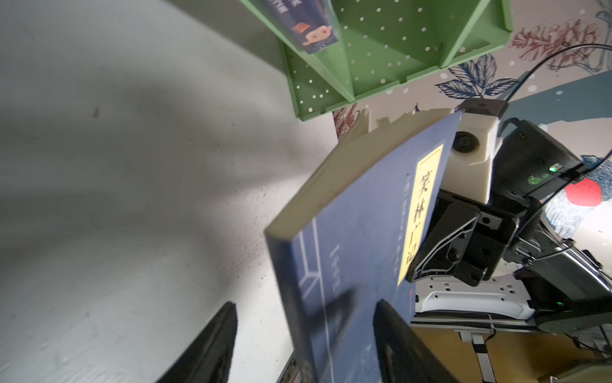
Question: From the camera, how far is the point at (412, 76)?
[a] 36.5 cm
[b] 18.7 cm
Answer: a

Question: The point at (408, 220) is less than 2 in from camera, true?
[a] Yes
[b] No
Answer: b

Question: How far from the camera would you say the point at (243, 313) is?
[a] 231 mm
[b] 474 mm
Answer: a

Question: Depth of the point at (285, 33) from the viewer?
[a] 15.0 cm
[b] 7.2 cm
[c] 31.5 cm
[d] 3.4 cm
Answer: a

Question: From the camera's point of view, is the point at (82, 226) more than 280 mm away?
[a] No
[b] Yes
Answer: a

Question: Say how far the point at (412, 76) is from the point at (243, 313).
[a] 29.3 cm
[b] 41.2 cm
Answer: b

